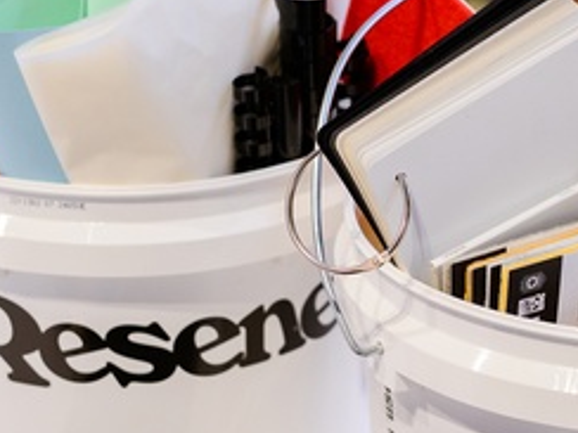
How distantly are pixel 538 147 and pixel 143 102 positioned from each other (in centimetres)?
18

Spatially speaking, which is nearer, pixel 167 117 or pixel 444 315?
pixel 444 315

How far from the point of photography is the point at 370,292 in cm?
57

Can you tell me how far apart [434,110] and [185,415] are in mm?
195

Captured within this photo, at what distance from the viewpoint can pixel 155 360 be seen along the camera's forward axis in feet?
2.14

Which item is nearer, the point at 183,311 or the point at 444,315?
the point at 444,315

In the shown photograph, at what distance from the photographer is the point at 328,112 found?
604 millimetres

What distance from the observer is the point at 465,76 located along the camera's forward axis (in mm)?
563

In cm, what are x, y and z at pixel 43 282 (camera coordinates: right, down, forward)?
(-10, 3, 64)

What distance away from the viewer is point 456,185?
0.57 metres

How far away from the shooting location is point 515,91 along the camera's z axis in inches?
22.2

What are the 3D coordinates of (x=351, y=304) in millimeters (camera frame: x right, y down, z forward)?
(25, 35, 581)

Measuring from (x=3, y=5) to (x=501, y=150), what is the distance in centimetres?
30

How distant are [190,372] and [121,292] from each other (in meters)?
0.05

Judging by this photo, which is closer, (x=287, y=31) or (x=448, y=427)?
(x=448, y=427)

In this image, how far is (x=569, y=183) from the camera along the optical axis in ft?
1.94

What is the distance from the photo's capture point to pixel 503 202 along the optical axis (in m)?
0.58

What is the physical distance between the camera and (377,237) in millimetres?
583

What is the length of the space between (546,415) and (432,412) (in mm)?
55

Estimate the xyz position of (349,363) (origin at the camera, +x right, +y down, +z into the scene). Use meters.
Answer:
(0.03, 0.07, 0.71)

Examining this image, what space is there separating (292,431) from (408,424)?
0.13 m
